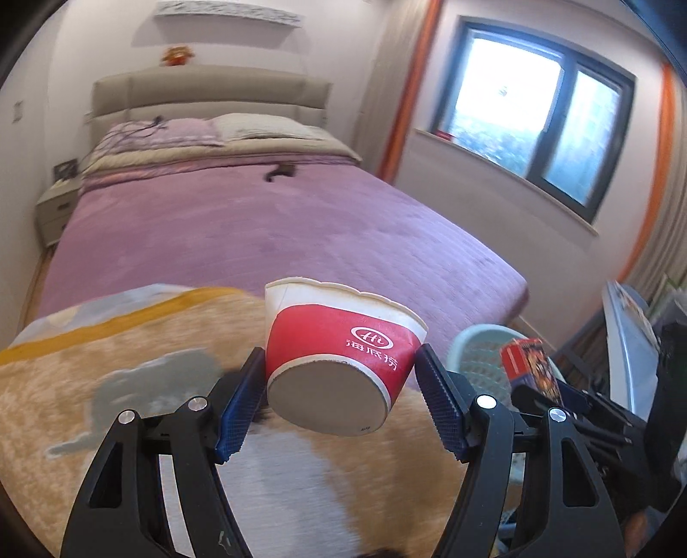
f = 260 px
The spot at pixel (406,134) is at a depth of 2.00 m.
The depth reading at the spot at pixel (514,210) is 1.52 m.
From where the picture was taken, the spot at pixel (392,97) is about 1.84 m away.
